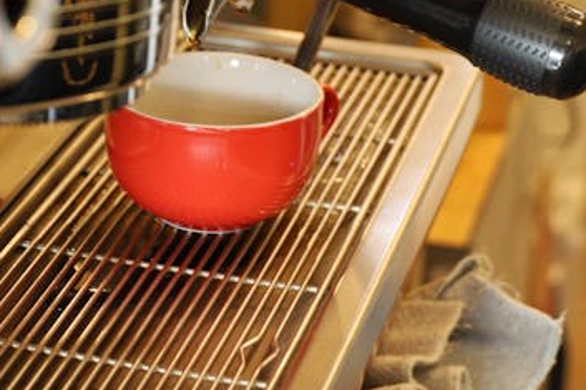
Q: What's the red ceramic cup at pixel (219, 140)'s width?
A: around 0.09 m
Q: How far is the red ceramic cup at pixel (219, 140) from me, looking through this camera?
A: around 1.37 m
